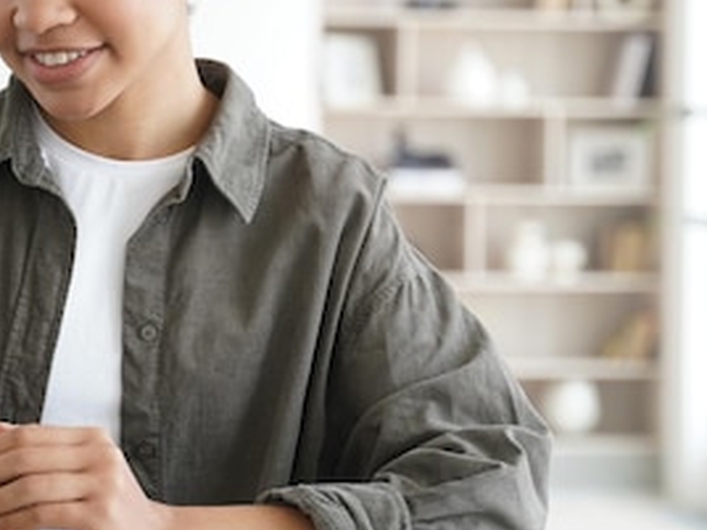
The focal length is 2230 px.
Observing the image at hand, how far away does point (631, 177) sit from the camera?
325 inches

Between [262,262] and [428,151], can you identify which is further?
[428,151]

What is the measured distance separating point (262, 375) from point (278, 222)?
126mm

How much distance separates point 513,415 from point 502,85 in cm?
654

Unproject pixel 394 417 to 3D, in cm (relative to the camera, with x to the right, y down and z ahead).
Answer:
(3, 12, 175)

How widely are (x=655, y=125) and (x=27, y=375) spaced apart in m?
6.60

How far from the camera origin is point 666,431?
322 inches

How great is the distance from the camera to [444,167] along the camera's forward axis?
8093mm

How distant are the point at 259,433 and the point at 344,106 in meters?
6.19

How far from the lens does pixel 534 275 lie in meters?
8.15

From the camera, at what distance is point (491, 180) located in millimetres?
8371

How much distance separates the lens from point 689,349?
800 cm

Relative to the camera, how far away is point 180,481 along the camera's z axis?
5.96 ft

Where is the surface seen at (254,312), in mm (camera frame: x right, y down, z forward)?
(-81, 39, 1817)

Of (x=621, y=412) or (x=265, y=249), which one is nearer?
(x=265, y=249)

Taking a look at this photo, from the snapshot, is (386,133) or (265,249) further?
(386,133)

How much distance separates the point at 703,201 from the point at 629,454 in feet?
3.28

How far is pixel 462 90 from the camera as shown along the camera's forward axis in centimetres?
808

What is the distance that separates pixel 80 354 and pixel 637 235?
659 cm

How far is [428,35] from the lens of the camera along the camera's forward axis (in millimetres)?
8324

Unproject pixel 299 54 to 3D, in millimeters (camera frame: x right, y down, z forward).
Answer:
(-190, -741, 7801)
